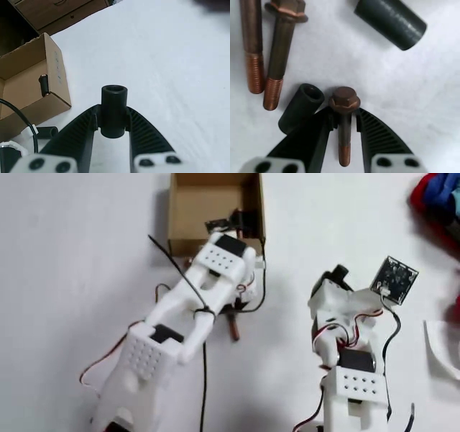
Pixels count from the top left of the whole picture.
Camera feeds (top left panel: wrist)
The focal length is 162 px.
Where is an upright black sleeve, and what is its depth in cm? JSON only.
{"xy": [114, 105], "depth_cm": 12.3}
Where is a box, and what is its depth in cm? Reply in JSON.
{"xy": [54, 79], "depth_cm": 25.5}
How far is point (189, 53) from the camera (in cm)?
25.4
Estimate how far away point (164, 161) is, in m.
0.08
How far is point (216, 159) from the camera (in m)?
0.17
